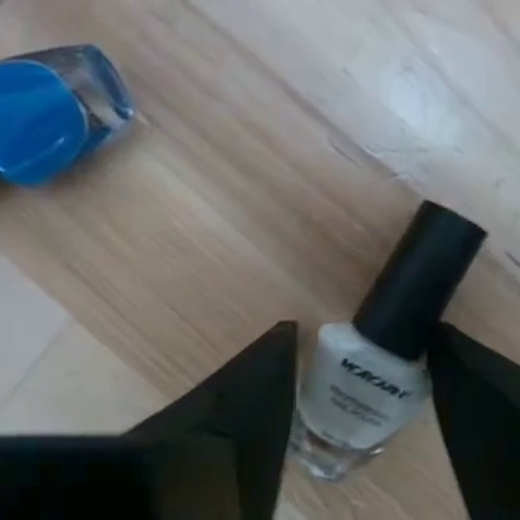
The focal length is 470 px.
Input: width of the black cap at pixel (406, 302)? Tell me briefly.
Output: Probably around 1.3 cm.
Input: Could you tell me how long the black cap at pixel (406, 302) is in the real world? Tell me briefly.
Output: Around 2.9 cm long.
